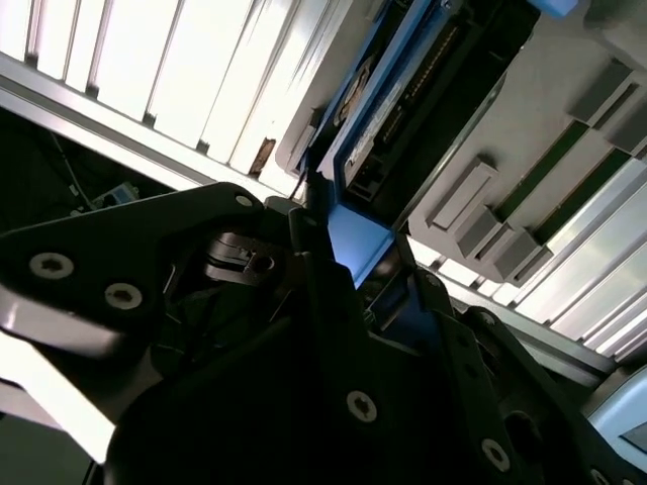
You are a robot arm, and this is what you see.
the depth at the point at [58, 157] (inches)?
45.0 inches

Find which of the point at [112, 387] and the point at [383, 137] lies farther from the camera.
the point at [383, 137]

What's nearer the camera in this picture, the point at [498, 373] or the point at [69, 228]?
the point at [69, 228]

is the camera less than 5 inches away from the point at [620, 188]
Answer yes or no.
no

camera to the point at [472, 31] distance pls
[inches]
4.5 inches

